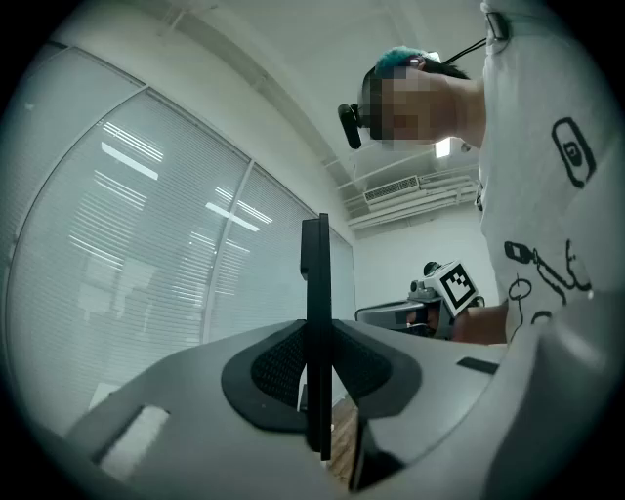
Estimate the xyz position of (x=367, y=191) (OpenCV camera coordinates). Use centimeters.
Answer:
(84.3, -90.8, 217.3)

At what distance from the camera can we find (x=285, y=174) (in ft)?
4.75

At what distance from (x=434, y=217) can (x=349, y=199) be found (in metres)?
1.65

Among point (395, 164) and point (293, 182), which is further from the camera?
point (395, 164)

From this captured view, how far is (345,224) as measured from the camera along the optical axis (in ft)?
8.49

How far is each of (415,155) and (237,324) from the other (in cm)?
282.4

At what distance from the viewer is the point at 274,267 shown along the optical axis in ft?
3.79

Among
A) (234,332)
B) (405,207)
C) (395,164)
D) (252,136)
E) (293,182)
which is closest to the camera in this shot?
(234,332)

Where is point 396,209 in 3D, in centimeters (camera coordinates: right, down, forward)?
(134.6, -64.8, 218.0)

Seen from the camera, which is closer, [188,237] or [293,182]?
[188,237]

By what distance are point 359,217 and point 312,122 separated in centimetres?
169.0

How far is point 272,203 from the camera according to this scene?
1277 millimetres

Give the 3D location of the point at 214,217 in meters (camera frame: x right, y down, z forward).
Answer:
(-0.632, -0.202, 0.818)

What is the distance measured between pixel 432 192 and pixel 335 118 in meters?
1.80

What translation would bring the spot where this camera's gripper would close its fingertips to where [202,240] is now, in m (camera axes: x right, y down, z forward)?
(-0.659, -0.102, 0.630)

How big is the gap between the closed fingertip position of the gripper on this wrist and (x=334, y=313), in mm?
1749

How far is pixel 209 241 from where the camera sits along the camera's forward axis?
773mm

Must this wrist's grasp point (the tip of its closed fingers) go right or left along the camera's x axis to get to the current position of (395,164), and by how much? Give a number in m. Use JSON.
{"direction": "right", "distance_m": 1.160}

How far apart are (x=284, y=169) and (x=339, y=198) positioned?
1405mm

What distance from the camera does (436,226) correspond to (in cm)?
217.8

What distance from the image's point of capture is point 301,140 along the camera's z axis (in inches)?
74.41

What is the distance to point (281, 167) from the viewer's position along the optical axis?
1.42m

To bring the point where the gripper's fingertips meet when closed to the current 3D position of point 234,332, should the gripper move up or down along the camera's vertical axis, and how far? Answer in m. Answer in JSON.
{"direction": "down", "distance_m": 0.461}

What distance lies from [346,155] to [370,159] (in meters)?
0.41

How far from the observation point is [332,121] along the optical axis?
61.75 inches

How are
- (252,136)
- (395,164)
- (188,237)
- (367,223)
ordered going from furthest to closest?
1. (367,223)
2. (395,164)
3. (252,136)
4. (188,237)

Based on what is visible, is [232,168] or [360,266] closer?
[232,168]
